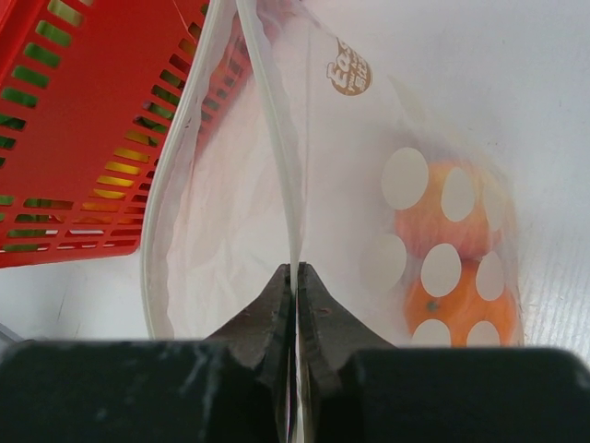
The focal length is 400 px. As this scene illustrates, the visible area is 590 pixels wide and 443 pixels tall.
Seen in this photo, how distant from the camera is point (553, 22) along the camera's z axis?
1.005ft

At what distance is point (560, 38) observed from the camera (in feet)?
0.994

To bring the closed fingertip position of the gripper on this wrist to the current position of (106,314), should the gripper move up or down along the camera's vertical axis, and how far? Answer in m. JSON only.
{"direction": "down", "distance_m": 0.091}

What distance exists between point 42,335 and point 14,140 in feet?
1.169

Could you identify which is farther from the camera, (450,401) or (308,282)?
(308,282)

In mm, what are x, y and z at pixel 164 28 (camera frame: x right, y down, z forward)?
(-97, -143, 296)

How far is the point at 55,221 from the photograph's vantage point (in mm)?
334

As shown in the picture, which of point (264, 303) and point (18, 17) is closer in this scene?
point (264, 303)

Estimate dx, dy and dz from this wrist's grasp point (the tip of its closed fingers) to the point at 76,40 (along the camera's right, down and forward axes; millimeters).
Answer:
(-139, -134, 104)

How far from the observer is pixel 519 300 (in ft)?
0.960

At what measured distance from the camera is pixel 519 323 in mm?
287

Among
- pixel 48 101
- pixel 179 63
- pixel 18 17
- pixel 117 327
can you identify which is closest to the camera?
pixel 18 17

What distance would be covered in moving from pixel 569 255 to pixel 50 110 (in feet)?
1.236

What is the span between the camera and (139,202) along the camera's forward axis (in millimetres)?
396

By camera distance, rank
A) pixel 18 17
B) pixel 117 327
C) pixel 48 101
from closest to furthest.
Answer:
pixel 18 17, pixel 48 101, pixel 117 327

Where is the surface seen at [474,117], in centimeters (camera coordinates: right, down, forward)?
(14.6, -8.4, 32.2)

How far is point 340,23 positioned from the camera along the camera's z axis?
0.383 meters

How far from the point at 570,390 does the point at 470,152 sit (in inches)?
12.53

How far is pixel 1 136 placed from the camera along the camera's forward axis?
0.835 feet

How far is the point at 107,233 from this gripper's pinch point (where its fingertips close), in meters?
0.300

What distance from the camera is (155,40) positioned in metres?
0.297

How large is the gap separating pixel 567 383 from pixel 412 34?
37.7 cm

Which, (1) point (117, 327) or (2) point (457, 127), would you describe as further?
(1) point (117, 327)

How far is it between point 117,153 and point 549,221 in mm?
347

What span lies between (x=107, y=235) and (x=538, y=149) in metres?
0.386

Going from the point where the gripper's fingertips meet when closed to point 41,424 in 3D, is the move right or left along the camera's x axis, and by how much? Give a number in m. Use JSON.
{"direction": "left", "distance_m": 0.019}

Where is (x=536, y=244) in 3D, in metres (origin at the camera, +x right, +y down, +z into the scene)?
(0.181, 0.017, 0.293)
